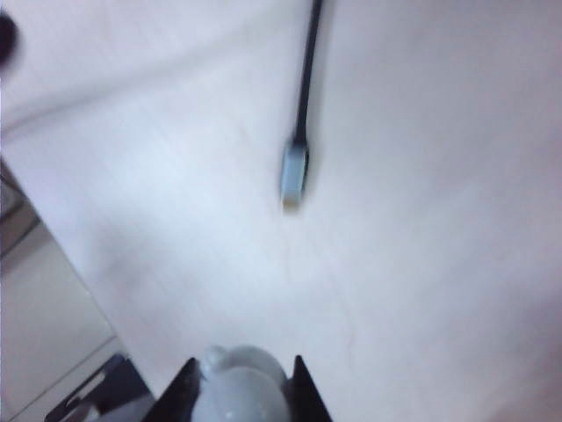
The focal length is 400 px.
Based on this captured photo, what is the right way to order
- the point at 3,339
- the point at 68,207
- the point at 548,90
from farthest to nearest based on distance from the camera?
the point at 3,339, the point at 68,207, the point at 548,90

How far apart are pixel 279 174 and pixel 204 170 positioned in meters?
0.04

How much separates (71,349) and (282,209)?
933mm

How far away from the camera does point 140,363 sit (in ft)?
0.63

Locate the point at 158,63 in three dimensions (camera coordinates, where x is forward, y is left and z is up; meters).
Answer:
(0.206, 0.065, 0.075)

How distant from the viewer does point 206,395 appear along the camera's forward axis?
3.38 inches

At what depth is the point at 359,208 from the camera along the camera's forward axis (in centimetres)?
18.4

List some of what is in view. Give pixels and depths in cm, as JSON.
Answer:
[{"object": "white table", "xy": [421, 265], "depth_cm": 17.7}, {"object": "small rounded white doll", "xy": [241, 394], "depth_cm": 8.8}]

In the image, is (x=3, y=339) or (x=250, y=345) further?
(x=3, y=339)

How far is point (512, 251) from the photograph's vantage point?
172 millimetres

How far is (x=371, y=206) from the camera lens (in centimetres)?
18.3

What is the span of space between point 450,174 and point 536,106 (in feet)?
0.15

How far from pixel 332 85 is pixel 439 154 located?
59mm

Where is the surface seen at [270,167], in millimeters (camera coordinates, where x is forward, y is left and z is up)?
(192, 7, 20)

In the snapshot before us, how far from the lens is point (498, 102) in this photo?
0.18 meters

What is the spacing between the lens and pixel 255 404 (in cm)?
8.2

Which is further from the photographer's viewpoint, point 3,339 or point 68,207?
point 3,339

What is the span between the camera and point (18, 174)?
212 mm
